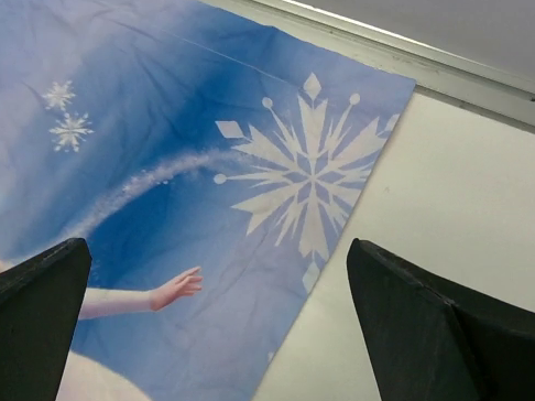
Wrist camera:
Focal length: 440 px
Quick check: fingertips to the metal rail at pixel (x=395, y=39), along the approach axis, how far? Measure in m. 0.28m.
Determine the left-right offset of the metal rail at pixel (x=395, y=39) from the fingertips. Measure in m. 0.16m right.
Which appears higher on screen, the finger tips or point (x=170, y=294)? The finger tips.
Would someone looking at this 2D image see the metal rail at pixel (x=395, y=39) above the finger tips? Yes.
